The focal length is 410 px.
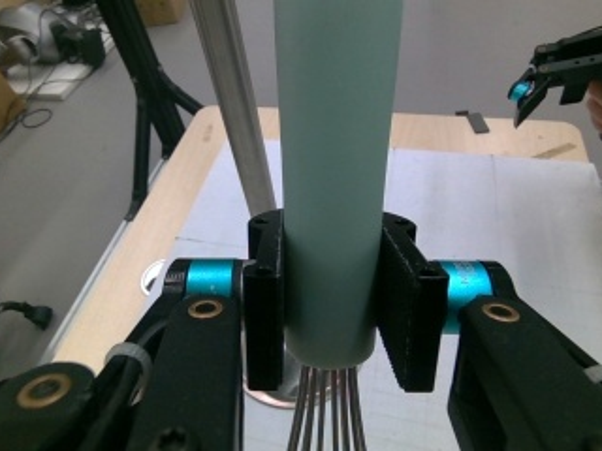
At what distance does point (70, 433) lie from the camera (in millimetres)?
48

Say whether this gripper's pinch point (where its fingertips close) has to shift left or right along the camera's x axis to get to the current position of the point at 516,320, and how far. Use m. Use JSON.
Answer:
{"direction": "right", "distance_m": 0.029}

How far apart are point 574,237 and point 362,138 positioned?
0.48 m

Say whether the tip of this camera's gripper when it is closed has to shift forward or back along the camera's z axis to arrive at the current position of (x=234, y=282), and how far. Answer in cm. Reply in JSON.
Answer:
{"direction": "back", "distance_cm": 3.2}

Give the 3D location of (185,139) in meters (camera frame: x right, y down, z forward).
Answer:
(-0.190, -0.140, 0.663)

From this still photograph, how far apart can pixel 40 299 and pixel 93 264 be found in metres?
0.18

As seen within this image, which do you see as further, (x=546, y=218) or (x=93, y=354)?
(x=546, y=218)

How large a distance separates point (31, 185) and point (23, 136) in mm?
369

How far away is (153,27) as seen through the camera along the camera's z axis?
2.28 meters

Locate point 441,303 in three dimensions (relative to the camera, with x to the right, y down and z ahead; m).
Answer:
(0.026, 0.014, 0.076)

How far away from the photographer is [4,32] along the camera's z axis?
1989 mm

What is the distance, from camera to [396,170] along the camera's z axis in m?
0.55

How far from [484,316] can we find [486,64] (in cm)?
194.2

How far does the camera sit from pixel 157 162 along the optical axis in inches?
62.08

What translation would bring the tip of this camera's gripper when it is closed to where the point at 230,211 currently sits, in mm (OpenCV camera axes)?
(-99, -26, 423)

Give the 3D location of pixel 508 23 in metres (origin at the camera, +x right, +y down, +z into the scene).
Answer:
(0.958, -0.934, 1.902)

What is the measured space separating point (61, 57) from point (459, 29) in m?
1.99

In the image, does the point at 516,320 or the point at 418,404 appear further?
the point at 418,404

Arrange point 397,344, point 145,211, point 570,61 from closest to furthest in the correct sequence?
point 397,344 < point 570,61 < point 145,211

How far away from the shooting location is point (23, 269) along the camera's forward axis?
1322 mm

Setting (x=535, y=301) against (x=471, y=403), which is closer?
(x=471, y=403)

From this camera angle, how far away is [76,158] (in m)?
1.65

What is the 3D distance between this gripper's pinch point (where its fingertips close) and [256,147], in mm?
117

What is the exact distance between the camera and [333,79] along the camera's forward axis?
7.3 centimetres

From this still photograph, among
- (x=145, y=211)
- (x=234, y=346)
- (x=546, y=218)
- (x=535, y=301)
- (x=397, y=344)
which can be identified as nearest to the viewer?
(x=234, y=346)

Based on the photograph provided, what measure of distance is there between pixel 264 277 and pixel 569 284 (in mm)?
453

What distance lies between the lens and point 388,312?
9.1 centimetres
